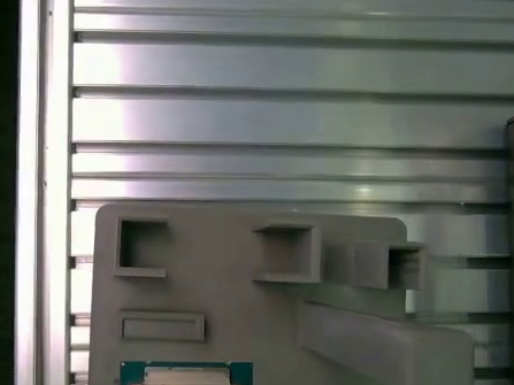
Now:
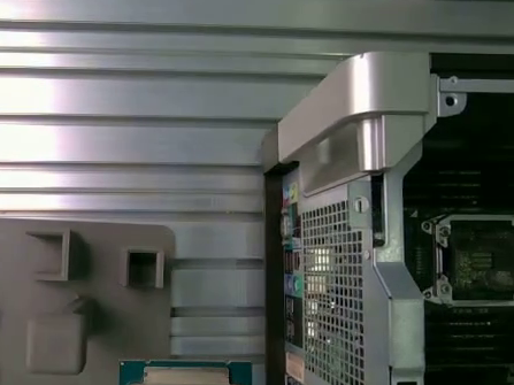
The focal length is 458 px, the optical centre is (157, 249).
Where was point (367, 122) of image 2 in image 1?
out of view
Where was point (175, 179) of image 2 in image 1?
[405, 165]
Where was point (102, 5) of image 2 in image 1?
out of view
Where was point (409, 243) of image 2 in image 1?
out of view
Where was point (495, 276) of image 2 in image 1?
out of view
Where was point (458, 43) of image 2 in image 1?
out of view
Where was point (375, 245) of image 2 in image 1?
out of view
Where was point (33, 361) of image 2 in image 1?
out of view
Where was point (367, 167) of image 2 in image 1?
out of view
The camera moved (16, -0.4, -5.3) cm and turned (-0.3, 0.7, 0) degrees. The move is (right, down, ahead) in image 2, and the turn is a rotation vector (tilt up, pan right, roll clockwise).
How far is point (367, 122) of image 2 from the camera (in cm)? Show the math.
Match in image 1: out of view, so can't triangulate
Depth by eye ≈ 22.4 cm
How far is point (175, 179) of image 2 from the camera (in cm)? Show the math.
Match in image 1: (405, 165)
Lens distortion: small
Corrected for the turn = (405, 165) rotated by (0.3, -0.7, 0) degrees = (398, 163)
Disparity in x = 398 - 175 = 223 px
Pixels from centre = 398 - 157 = 241 px
Depth = (focal length · move right - pixels from centre · move ahead) / disparity = (458 · 16 - 241 · (-5.3)) / 223 = (7328 - (-1277.3)) / 223 = 8605.3 / 223 = 38.6 cm
